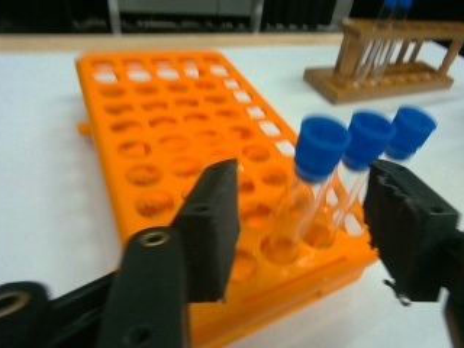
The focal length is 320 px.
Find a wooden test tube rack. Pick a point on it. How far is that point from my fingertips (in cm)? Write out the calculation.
Where the fingertips would meet: pixel (300, 195), depth ≈ 11.4 cm
Wooden test tube rack: pixel (409, 76), depth ≈ 44.9 cm
Forward = object depth - fingertip depth = 44.9 - 11.4 = 33.5 cm
Right of the fingertips ≈ 18.4 cm
Down from the fingertips ≈ -14.9 cm
Total distance = √(forward² + right² + down²) = √(33.5² + 18.4² + (-14.9)²) = 41.0 cm
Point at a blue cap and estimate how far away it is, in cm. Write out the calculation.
Position in the image: (324, 138)
Edges: (313, 181), (329, 118)
Span in pixels = √((329 - 313)² + (181 - 118)²) = 65 px
Real span ≈ 2.2 cm
Distance = focal length × real span / span in pixels = 320 × 2.2 / 65 = 10.8 cm
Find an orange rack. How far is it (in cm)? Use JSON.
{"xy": [180, 116], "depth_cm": 21.2}
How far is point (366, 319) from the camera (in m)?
0.183
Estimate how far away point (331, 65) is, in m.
0.458
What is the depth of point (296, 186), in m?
0.117
